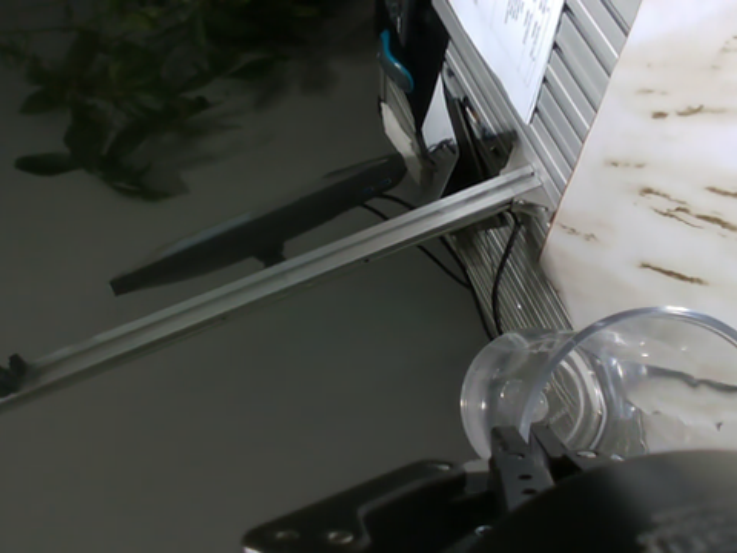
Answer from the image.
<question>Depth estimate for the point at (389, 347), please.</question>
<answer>4.6 ft</answer>
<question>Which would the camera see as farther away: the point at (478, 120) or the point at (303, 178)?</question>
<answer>the point at (303, 178)</answer>
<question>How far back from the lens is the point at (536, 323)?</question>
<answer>3.1 ft</answer>
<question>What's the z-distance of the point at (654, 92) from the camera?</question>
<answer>1.7 ft</answer>
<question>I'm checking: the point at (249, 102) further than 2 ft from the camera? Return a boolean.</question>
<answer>true</answer>
